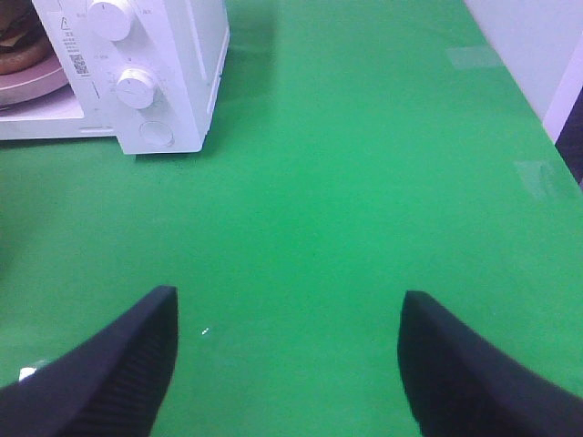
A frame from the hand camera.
EE-frame delta to the microwave at (130,72): left by 14.8 cm, up by 3.1 cm, forward by 35.9 cm
lateral correction for the round button at (110,17): left by 14.8 cm
the round button at (110,17) forward distance from tips along the approach axis: 32.4 cm
